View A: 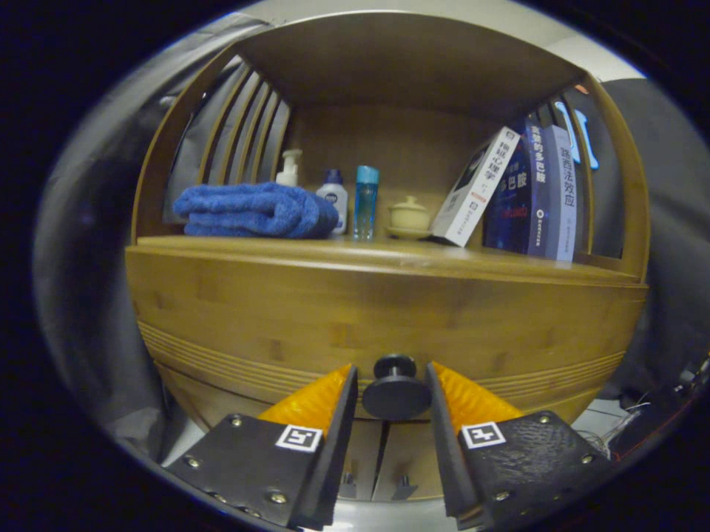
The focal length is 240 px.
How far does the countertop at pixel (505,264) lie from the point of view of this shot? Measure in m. 0.135 m
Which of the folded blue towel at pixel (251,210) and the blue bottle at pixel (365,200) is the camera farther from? the blue bottle
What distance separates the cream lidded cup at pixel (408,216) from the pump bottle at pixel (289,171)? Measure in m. 0.251 m
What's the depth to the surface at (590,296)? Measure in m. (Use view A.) 0.118 m
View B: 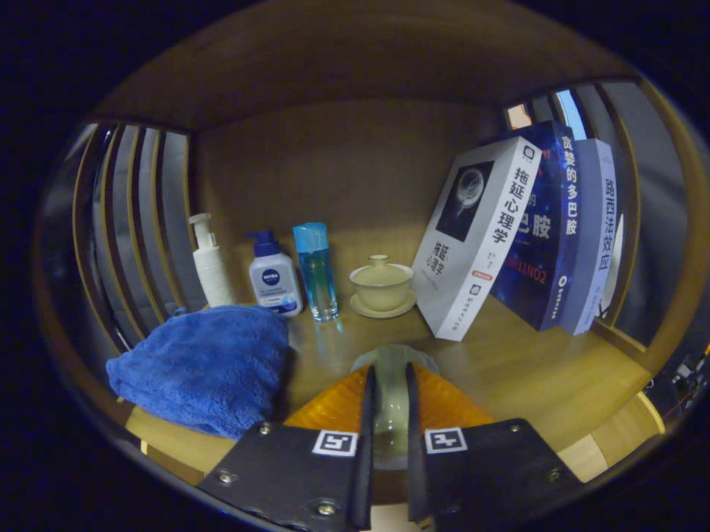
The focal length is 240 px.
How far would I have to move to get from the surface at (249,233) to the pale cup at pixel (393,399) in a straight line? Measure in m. 0.344 m
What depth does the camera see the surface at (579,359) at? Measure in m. 0.146 m
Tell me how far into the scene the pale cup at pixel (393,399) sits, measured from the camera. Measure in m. 0.110 m
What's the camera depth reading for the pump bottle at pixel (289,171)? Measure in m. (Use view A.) 0.425 m
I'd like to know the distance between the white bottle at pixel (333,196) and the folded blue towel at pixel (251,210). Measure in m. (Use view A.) 0.238 m
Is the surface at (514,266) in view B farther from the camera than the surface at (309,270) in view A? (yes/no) yes
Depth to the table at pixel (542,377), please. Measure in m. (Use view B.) 0.146 m
